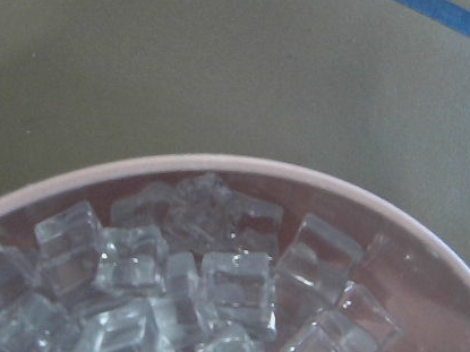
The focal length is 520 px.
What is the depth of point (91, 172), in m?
0.115
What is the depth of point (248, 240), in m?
0.173
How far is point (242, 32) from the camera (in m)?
0.217
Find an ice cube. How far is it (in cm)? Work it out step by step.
Pixel: (238, 285)
Endpoints: (202, 296), (273, 296)
Size in the image = 273 - 202 = 71 px
True size ≈ 2.4 cm
Distance = focal length * true size / size in the image = 520 * 2.4 / 71 = 17.6 cm
